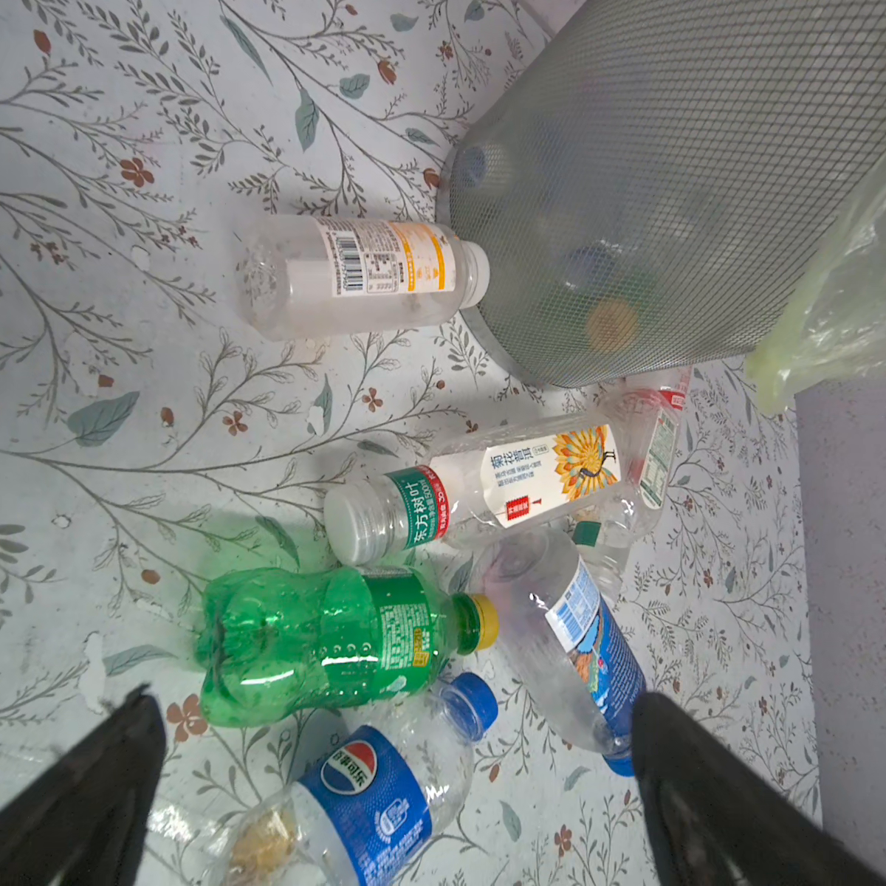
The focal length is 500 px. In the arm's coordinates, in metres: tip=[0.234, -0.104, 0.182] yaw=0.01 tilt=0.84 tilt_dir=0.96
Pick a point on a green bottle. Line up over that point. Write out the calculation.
Green bottle: at (344, 638)
Going straight down, the gripper lands at: (220, 627)
Offset right in the picture: about 0.049 m
Offset up in the picture: about -0.006 m
Picture right, in the arm's axes = (cos(yaw), sin(yaw)) = (cos(0.01), sin(0.01)) = (1.000, 0.010)
Picture up, in the arm's axes = (-sin(yaw), cos(yaw)) = (-0.010, 1.000)
Move = offset right * picture right + offset up * picture up = 0.049 * (1.000, 0.010) + (-0.006) * (-0.010, 1.000) = (0.049, -0.006) m
New position = tip + move = (0.234, -0.104) + (0.049, -0.006) = (0.283, -0.110) m
Distance to move = sqrt(0.049^2 + (-0.006)^2) = 0.049 m
Lined up before the move (within 0.02 m)? 0.049 >= 0.02, so no
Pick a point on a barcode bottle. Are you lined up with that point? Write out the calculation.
Barcode bottle: at (329, 275)
Going straight down, the gripper lands at: (220, 627)
Offset right in the picture: about 0.038 m
Offset up in the picture: about 0.151 m
Picture right, in the arm's axes = (cos(yaw), sin(yaw)) = (cos(0.01), sin(0.01)) = (1.000, 0.010)
Picture up, in the arm's axes = (-sin(yaw), cos(yaw)) = (-0.010, 1.000)
Move = offset right * picture right + offset up * picture up = 0.038 * (1.000, 0.010) + 0.151 * (-0.010, 1.000) = (0.036, 0.151) m
New position = tip + move = (0.234, -0.104) + (0.036, 0.151) = (0.270, 0.047) m
Distance to move = sqrt(0.036^2 + 0.151^2) = 0.155 m
Lined up (within 0.02 m)? 0.155 >= 0.02, so no
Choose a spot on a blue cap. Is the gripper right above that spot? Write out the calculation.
Blue cap: at (472, 693)
Going straight down, the gripper lands at: (220, 627)
Offset right in the picture: about 0.144 m
Offset up in the picture: about -0.048 m
Picture right, in the arm's axes = (cos(yaw), sin(yaw)) = (cos(0.01), sin(0.01)) = (1.000, 0.010)
Picture up, in the arm's axes = (-sin(yaw), cos(yaw)) = (-0.010, 1.000)
Move = offset right * picture right + offset up * picture up = 0.144 * (1.000, 0.010) + (-0.048) * (-0.010, 1.000) = (0.144, -0.047) m
New position = tip + move = (0.234, -0.104) + (0.144, -0.047) = (0.378, -0.151) m
Distance to move = sqrt(0.144^2 + (-0.047)^2) = 0.151 m
Lined up (within 0.02 m)? 0.151 >= 0.02, so no
